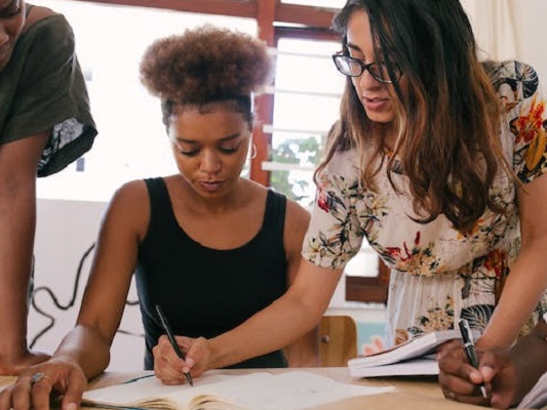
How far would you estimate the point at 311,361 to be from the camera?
5.63 ft

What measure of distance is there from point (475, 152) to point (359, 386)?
45cm

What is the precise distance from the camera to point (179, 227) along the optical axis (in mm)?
1584

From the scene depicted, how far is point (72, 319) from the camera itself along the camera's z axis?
3017 mm

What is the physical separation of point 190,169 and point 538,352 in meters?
0.76

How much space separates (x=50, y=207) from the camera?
3.10 meters

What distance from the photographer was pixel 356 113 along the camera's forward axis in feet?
4.54

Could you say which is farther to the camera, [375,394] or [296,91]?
[296,91]

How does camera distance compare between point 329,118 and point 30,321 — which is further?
point 329,118

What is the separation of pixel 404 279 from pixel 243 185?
0.44 meters

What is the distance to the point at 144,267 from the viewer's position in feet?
5.16

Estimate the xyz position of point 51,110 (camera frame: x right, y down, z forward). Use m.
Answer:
(-0.36, -0.16, 1.27)

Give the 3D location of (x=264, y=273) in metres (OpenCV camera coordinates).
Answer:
(-0.02, 0.14, 1.60)

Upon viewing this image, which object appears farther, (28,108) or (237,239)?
(237,239)

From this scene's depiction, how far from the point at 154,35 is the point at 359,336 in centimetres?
162

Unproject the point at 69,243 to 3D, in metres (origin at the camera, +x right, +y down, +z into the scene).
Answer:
(-0.81, 0.15, 3.08)

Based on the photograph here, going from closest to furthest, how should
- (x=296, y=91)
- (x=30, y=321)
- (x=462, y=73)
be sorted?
(x=462, y=73), (x=30, y=321), (x=296, y=91)

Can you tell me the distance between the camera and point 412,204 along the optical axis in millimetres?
1354

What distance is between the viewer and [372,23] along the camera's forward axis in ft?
3.95

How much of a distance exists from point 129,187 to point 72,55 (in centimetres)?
34

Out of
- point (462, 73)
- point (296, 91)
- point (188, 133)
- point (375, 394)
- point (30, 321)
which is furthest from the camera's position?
point (296, 91)

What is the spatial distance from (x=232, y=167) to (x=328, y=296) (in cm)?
34

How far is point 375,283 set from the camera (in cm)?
356
